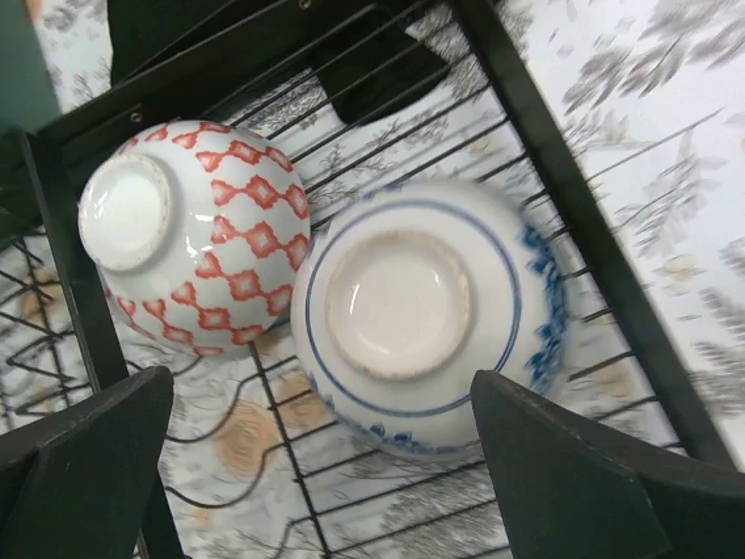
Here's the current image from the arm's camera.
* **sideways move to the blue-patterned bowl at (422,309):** 3.2 cm right
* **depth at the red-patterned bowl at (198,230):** 20.8 cm
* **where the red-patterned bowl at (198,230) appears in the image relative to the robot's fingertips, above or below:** above
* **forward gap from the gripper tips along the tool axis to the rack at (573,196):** 7.6 cm
